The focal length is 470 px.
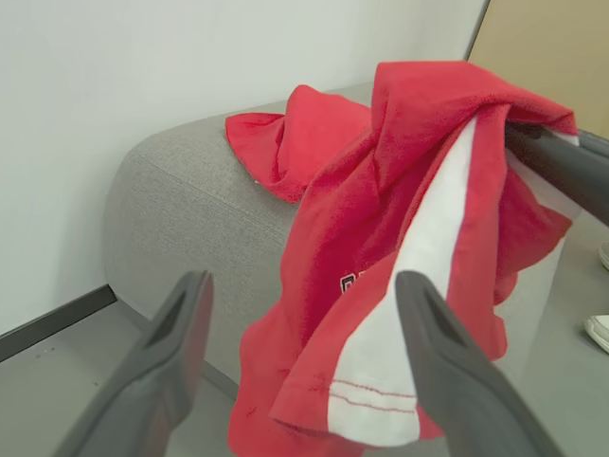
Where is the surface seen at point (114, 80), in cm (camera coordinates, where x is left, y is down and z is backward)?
(24.5, -19.1, -60.4)

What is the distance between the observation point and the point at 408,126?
0.187 meters

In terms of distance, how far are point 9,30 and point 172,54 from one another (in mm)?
223

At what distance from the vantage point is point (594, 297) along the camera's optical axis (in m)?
1.209

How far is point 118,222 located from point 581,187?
552mm

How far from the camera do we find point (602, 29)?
1.608 meters

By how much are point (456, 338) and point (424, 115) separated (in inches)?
4.82

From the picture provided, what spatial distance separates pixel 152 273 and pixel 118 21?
31.5cm

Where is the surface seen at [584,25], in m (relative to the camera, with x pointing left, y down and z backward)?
(-1.014, -0.734, -1.633)

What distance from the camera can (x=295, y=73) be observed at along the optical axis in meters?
0.931

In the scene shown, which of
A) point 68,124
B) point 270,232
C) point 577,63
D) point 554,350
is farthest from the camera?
point 577,63

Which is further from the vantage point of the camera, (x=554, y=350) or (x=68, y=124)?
(x=554, y=350)

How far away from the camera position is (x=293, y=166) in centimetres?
47.3

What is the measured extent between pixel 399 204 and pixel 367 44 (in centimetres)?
102.5

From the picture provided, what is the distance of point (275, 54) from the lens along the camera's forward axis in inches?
33.45

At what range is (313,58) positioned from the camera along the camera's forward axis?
0.957 meters

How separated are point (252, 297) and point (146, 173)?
0.685 feet

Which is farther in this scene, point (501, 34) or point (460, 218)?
point (501, 34)

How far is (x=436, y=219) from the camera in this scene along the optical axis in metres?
0.165

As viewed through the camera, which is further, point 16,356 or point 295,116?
point 16,356

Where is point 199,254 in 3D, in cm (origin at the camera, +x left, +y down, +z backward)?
(12.0, 3.1, -54.5)

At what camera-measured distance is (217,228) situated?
1.734 ft

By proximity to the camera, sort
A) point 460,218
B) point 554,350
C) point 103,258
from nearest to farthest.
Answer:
point 460,218, point 103,258, point 554,350
